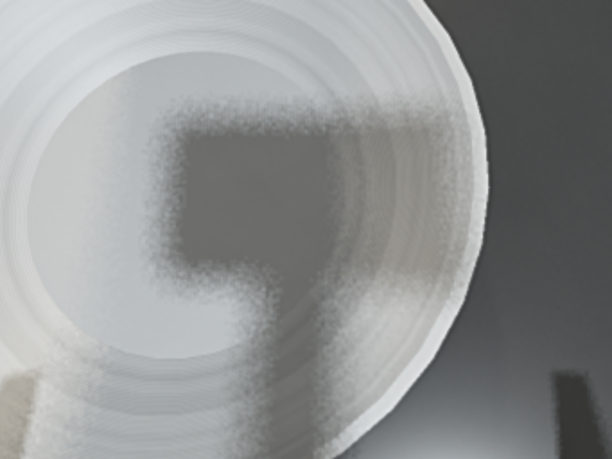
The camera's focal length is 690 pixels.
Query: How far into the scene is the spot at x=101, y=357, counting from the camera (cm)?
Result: 17 cm.
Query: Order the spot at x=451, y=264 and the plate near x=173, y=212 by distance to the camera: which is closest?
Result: The spot at x=451, y=264.
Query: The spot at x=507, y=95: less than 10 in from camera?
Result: Yes.
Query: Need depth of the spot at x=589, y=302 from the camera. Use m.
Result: 0.16 m.
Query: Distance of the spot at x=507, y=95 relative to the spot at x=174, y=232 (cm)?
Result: 9 cm.
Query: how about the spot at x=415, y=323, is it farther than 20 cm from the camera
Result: No.
